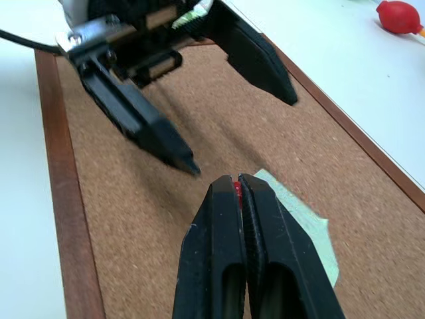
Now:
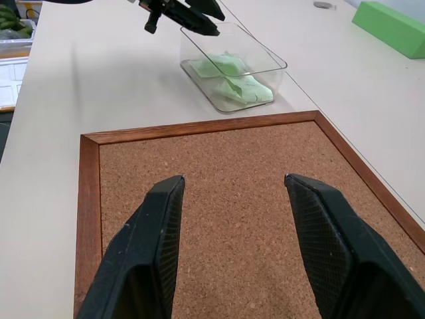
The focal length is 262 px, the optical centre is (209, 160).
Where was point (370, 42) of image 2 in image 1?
out of view
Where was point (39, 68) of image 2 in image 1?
out of view
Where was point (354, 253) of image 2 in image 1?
on the gripper
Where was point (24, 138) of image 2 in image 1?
out of view
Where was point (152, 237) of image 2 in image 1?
on the gripper
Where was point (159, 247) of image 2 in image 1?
on the gripper
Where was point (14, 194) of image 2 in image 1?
out of view
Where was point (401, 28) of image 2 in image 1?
out of view
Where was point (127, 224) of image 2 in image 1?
on the gripper
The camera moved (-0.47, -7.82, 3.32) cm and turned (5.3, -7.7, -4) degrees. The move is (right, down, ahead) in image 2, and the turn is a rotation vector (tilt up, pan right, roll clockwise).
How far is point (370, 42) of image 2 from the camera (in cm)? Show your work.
Match in image 1: out of view, so can't triangulate
Depth by eye ≈ 58.5 cm
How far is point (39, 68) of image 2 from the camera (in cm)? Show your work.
Match in image 1: out of view, so can't triangulate
Depth by eye ≈ 36.5 cm
